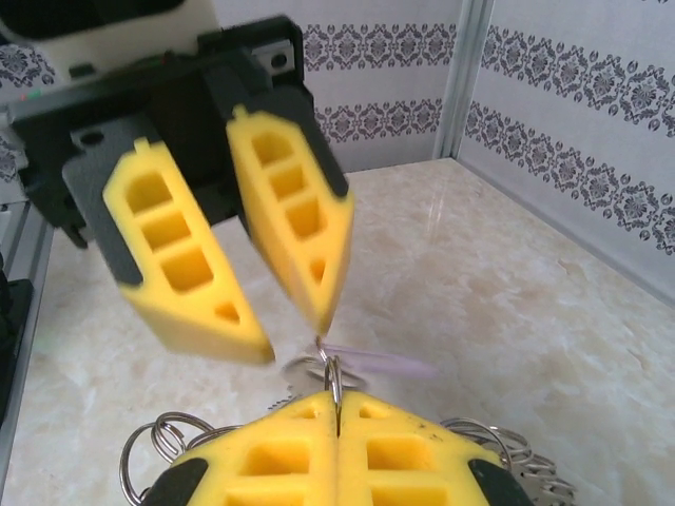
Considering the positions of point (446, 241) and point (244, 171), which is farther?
point (446, 241)

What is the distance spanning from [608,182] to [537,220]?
0.360ft

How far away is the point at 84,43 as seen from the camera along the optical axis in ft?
0.408

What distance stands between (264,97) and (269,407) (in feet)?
1.033

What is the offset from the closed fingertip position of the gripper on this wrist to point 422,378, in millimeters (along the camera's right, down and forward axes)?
(83, 85, 317)

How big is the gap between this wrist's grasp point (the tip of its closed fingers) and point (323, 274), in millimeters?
35

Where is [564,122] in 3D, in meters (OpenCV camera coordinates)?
(0.355, -0.211, 0.643)

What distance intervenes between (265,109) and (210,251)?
4.6 centimetres

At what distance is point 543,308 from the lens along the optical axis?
498 mm

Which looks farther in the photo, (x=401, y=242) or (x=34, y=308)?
(x=401, y=242)

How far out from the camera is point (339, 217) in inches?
4.56

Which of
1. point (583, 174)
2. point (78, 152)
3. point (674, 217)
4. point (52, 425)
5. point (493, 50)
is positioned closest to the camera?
point (78, 152)

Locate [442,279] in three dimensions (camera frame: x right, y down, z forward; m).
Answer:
(0.134, 0.029, 0.533)

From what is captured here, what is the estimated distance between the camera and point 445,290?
51.7 centimetres

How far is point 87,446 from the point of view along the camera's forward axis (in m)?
0.338

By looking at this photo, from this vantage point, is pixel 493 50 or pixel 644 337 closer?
pixel 644 337

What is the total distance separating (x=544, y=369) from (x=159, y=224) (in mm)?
430

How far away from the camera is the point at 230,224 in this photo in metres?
0.614

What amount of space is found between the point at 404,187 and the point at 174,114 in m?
0.632

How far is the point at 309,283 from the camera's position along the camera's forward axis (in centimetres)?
10.9

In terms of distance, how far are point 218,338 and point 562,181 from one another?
703mm

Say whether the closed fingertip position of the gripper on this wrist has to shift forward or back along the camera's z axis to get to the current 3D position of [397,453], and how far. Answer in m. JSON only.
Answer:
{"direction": "back", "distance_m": 0.022}

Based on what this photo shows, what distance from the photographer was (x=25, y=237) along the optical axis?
564 mm

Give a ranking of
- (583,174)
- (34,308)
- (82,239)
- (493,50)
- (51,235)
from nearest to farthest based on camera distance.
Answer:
(82,239) → (34,308) → (51,235) → (583,174) → (493,50)

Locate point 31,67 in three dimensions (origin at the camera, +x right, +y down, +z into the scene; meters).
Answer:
(-0.407, -0.251, 0.545)

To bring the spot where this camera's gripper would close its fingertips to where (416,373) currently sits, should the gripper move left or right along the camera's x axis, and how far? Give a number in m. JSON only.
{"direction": "right", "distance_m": 0.076}

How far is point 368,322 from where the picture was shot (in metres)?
0.469
